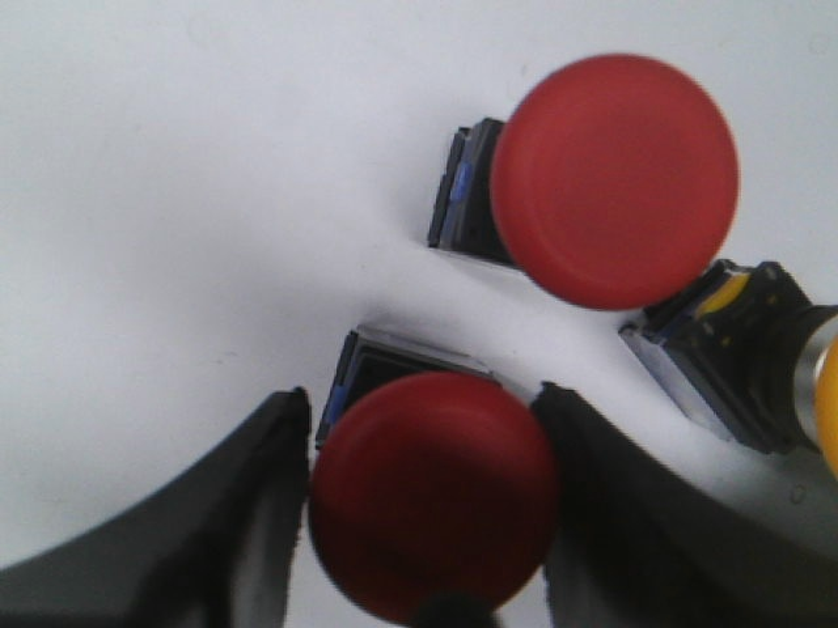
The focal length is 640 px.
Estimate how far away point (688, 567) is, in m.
0.06
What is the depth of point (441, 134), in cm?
16.9
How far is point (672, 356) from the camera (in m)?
0.15
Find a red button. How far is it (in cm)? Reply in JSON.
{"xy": [616, 170], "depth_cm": 9.6}
